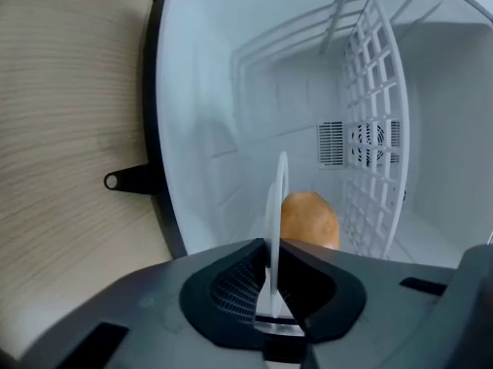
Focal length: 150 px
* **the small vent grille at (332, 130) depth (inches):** 10.7
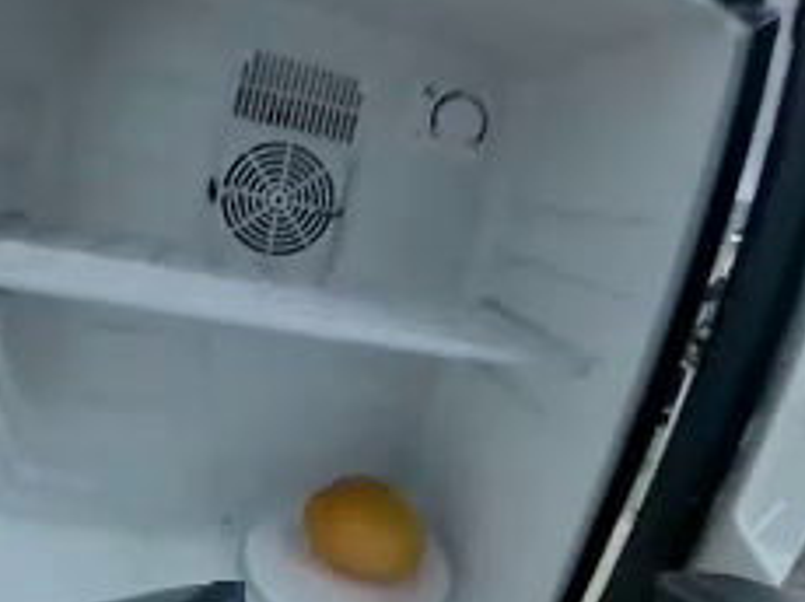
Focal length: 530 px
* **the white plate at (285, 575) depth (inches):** 13.5
